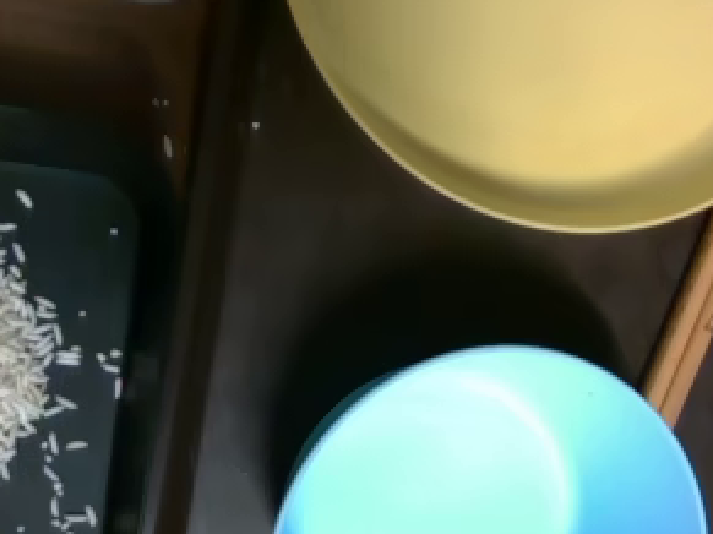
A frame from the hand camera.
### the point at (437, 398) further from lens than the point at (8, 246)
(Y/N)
Y

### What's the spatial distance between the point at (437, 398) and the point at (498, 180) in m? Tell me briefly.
Looks like 0.069 m.

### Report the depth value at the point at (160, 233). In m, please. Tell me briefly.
About 0.226 m from the camera.

